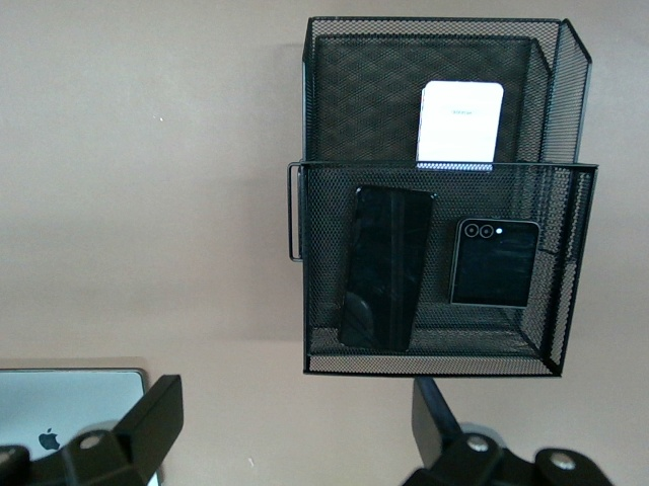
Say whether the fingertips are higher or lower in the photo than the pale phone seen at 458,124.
lower
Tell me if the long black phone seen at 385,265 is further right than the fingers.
yes
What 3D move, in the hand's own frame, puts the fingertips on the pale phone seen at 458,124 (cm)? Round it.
right 14 cm / up 15 cm / forward 23 cm
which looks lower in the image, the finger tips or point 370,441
point 370,441
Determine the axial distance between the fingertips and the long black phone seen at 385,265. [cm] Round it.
20 cm
